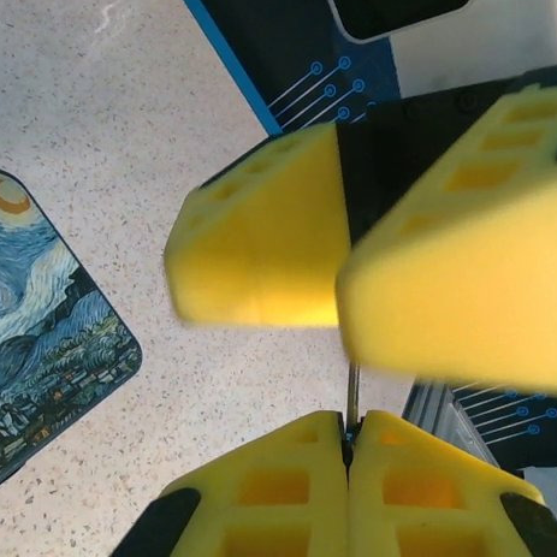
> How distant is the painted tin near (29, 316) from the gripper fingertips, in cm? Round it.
20 centimeters
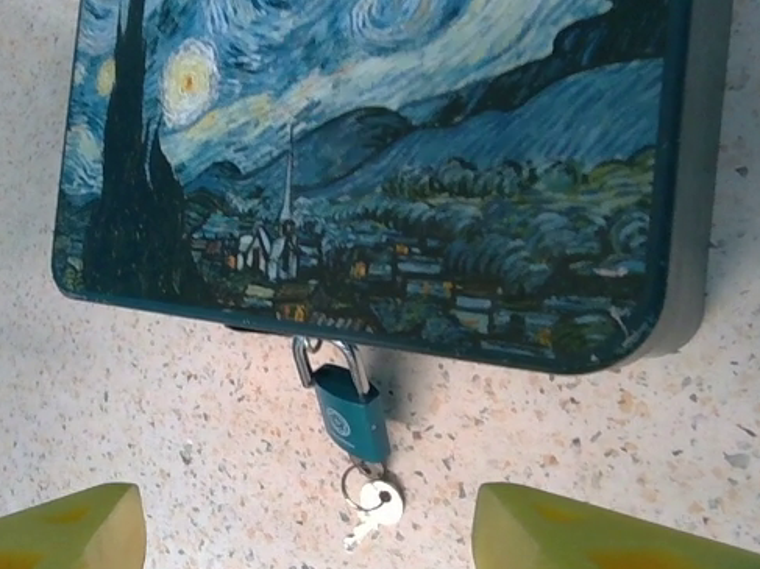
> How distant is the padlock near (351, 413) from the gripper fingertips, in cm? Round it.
9 centimeters
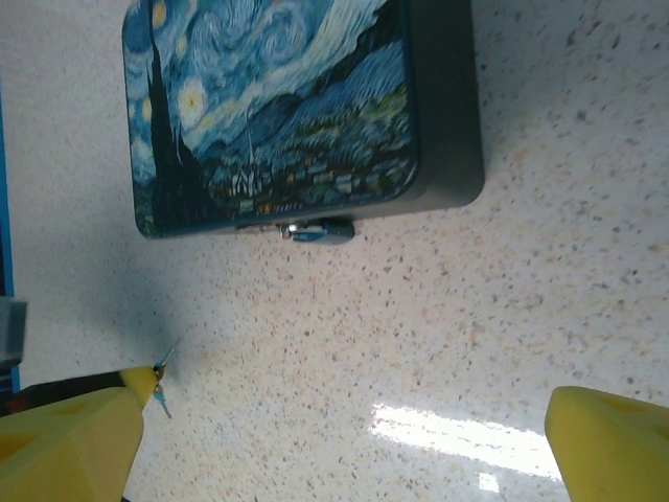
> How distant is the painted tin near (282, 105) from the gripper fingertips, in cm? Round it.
12 centimeters
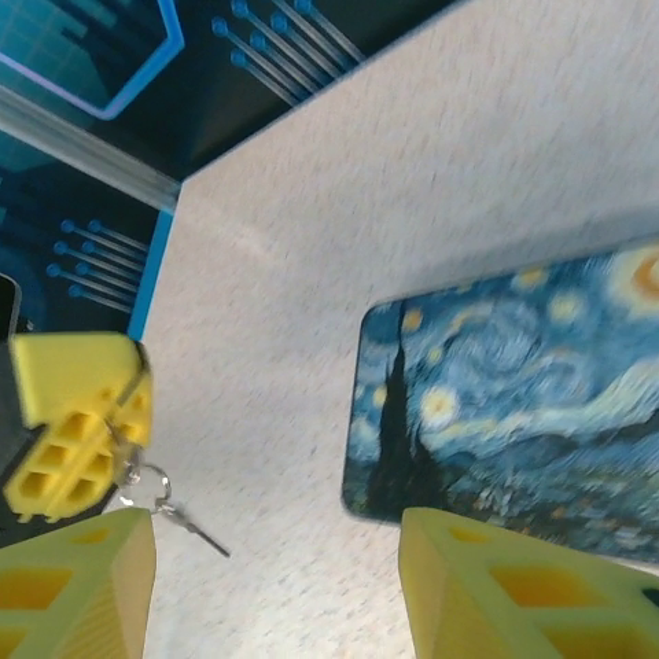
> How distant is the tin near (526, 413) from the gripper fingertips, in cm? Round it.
19 centimeters
